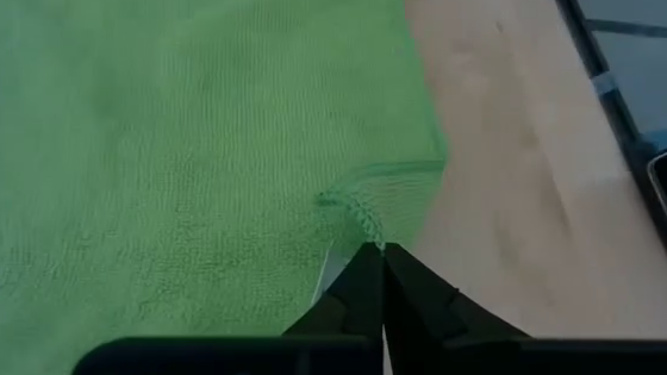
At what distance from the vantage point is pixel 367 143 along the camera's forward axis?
18.8cm

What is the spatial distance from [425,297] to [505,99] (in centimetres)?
19.2

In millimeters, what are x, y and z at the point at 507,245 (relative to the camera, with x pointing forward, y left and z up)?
(186, -86, -29)

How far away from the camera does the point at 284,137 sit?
0.182m

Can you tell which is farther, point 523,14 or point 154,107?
point 523,14

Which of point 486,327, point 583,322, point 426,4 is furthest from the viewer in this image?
point 426,4

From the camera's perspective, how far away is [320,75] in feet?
0.660

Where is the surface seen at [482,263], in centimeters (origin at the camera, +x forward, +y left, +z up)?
(17.9, -7.1, -3.6)

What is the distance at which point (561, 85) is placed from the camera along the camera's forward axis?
241 millimetres

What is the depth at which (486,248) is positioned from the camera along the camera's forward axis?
0.601 feet

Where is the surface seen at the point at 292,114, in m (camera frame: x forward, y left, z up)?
(0.188, 0.019, 0.035)

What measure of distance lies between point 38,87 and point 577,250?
0.865 feet

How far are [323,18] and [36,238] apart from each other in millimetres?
170

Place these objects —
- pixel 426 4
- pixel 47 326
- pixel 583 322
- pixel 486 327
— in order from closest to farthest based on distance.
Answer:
pixel 486 327
pixel 47 326
pixel 583 322
pixel 426 4

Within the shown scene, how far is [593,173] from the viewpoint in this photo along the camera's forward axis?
21.5 centimetres

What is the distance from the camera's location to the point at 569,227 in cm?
19.7

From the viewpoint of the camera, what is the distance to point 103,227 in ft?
0.495

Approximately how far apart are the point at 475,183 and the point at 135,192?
0.159 metres

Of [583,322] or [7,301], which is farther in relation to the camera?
[583,322]

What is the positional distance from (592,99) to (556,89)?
0.087ft

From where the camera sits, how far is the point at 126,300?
14.2 cm

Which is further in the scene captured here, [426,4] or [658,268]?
[426,4]

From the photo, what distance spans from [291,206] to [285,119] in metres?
0.045
